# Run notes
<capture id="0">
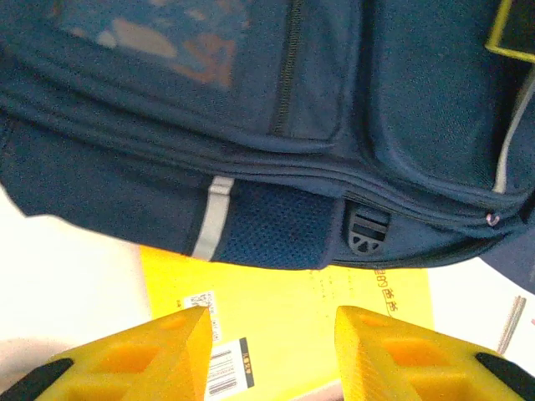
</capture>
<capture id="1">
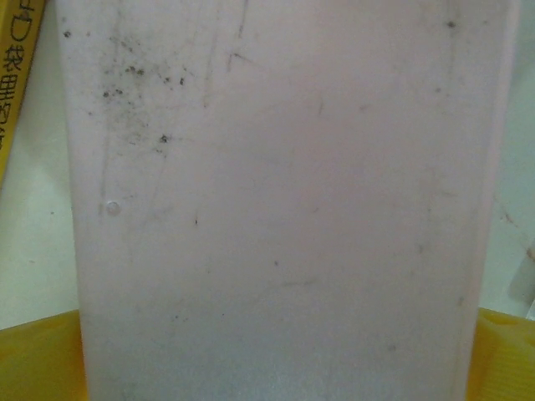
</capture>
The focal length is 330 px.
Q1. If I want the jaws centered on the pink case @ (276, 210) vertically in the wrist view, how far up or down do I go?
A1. 41 mm up

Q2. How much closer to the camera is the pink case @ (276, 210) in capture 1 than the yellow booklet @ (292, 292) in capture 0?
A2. 155 mm

